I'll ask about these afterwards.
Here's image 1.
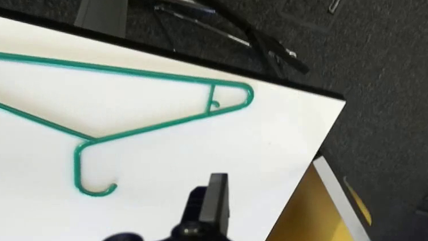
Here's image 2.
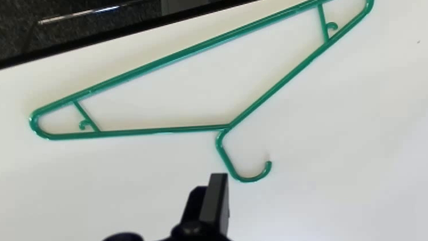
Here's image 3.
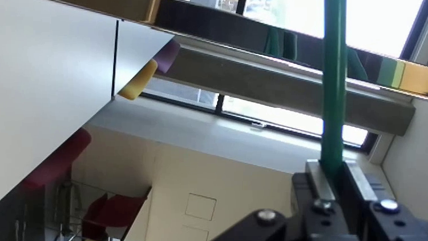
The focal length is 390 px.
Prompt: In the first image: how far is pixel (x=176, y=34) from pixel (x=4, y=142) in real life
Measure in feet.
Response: around 2.6 ft

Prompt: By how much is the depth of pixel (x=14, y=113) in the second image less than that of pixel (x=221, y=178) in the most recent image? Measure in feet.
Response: 9.7 ft

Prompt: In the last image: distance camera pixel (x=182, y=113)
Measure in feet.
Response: around 12.8 ft

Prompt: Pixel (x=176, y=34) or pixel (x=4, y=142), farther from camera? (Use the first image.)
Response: pixel (x=176, y=34)

